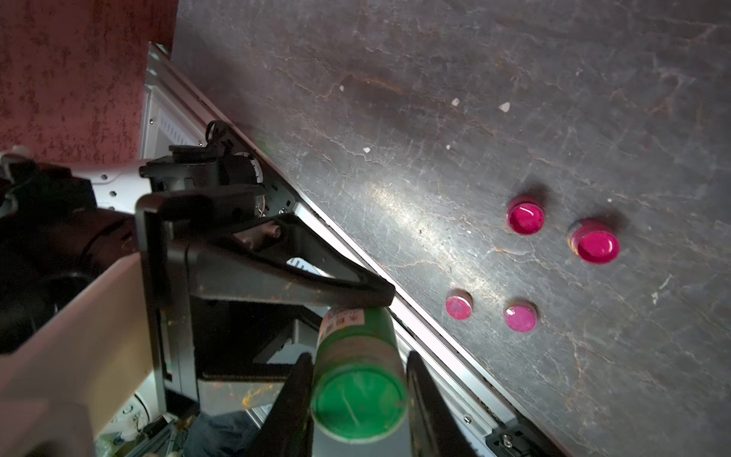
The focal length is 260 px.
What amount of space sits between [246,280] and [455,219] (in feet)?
0.860

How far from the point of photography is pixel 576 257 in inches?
10.36

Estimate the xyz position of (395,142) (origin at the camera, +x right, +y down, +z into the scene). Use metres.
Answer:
(0.042, -0.093, 0.317)

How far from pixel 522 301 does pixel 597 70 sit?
22.1cm

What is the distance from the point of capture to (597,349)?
27.4cm

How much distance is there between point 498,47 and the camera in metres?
0.248

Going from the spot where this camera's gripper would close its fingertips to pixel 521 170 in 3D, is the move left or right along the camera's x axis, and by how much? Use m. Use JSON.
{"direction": "right", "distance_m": 0.165}

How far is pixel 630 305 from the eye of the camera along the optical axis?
9.95 inches

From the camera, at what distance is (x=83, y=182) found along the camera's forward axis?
0.566 ft

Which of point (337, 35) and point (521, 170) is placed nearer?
point (521, 170)

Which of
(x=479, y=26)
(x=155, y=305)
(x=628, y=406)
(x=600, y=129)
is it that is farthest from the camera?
(x=628, y=406)

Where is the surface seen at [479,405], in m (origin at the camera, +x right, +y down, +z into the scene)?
(0.166, 0.236, 0.358)

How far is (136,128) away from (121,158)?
78 mm

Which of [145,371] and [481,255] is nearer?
[145,371]

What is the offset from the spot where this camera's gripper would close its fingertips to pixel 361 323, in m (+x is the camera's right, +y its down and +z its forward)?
(-0.001, -0.015, 0.003)

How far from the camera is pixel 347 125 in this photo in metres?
0.340

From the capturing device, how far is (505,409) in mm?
362

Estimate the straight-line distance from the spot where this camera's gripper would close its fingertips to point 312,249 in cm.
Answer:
6.3

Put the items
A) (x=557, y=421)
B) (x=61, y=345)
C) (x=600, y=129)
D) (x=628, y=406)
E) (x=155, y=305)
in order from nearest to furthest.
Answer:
(x=61, y=345) < (x=155, y=305) < (x=600, y=129) < (x=628, y=406) < (x=557, y=421)

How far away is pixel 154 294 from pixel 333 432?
8.9 cm

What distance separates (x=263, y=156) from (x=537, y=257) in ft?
1.324

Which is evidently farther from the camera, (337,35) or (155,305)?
(337,35)

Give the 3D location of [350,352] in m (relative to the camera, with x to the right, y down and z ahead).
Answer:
(-0.004, 0.040, 0.085)

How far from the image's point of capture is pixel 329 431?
0.271 ft

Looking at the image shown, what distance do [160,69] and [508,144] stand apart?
1.990 feet

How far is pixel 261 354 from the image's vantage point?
0.124 metres

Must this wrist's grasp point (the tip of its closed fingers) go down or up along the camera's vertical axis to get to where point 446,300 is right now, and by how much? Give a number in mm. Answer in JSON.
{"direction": "down", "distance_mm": 41}
